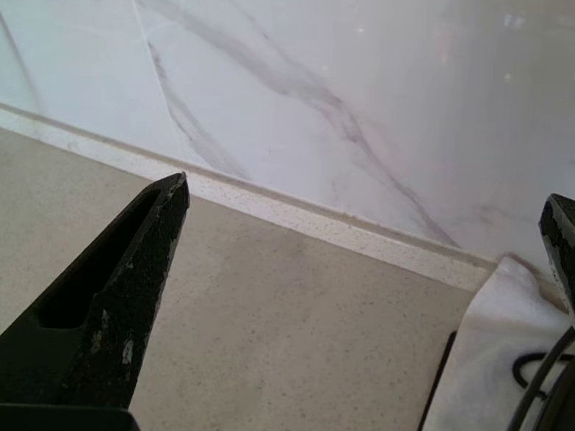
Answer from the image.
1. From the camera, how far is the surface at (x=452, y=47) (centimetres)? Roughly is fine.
About 35cm.
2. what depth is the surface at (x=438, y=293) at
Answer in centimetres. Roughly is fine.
About 50cm.
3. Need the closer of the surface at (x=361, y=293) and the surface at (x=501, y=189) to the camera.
The surface at (x=501, y=189).
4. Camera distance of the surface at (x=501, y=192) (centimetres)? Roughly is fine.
About 41cm.
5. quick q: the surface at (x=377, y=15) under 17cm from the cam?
Nope.
